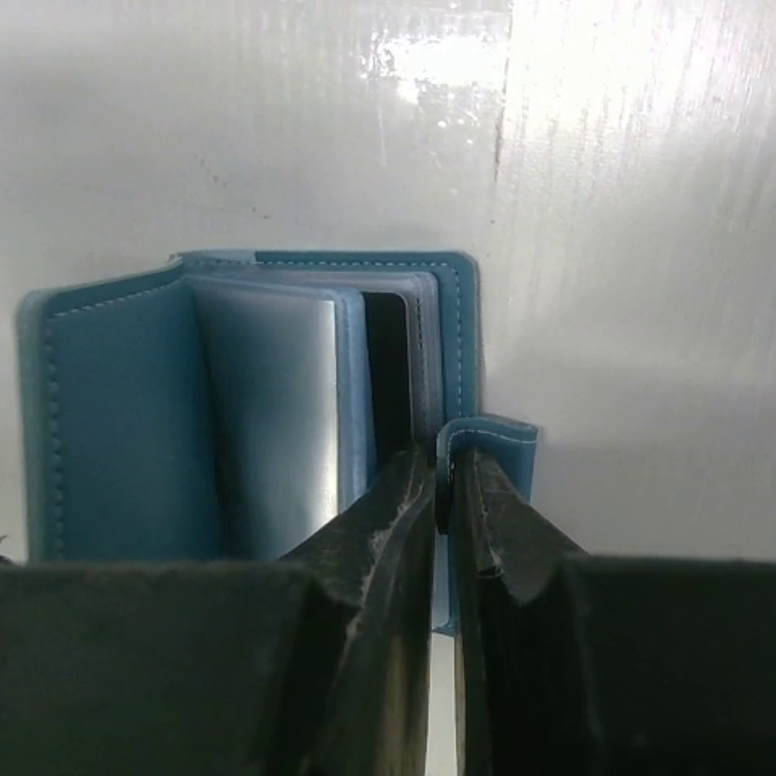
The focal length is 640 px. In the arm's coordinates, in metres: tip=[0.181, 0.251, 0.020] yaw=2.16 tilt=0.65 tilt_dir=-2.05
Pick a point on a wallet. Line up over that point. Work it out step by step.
Wallet: at (219, 396)
Where the gripper would land: (446, 462)
Offset right in the picture ≈ -0.059 m
Offset up in the picture ≈ 0.011 m
Picture right, in the arm's axes = (cos(yaw), sin(yaw)) = (cos(2.16), sin(2.16)) = (-0.556, 0.831)
Picture up, in the arm's axes = (-sin(yaw), cos(yaw)) = (-0.831, -0.556)
Move = offset right × picture right + offset up × picture up = -0.059 × (-0.556, 0.831) + 0.011 × (-0.831, -0.556) = (0.024, -0.055) m
Target = tip + move = (0.181, 0.251) + (0.024, -0.055) = (0.205, 0.196) m
Distance to move = √(0.024² + (-0.055)²) = 0.060 m
Lined up to begin with (within 0.02 m)? 0.060 ≥ 0.02, so no
